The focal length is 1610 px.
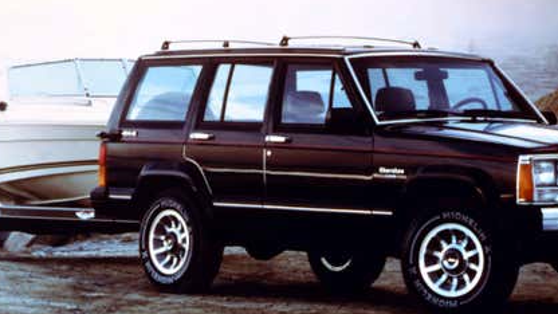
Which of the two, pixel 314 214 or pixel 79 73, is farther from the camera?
pixel 79 73

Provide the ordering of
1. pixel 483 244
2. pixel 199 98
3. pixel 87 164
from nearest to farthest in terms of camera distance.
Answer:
pixel 483 244
pixel 199 98
pixel 87 164

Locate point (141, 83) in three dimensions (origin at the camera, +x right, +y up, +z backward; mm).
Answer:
(-1166, 620, -13651)

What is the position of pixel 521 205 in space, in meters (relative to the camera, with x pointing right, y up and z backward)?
(1.60, -0.32, -10.62)

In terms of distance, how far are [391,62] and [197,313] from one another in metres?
2.39

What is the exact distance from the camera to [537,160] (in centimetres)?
1064

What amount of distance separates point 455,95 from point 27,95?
21.5 feet

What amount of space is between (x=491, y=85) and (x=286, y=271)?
4.62 meters

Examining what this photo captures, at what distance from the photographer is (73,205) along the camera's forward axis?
16.7 m

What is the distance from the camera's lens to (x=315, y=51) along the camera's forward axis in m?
12.3

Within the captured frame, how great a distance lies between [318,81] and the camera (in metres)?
12.1

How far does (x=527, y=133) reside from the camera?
1123cm

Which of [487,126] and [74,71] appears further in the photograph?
[74,71]

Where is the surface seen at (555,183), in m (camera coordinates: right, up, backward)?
(1.85, -0.17, -10.70)

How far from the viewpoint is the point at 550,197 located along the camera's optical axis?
35.0ft

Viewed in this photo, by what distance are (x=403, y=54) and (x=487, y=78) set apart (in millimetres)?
744

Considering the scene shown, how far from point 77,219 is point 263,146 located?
12.4ft

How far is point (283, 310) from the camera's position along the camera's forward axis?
12.2 m

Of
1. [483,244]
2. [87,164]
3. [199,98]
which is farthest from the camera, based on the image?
[87,164]

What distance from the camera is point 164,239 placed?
13213 mm

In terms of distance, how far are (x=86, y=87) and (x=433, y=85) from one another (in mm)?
6014

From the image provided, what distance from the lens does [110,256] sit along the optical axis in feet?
63.5

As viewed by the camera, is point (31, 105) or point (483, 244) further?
point (31, 105)
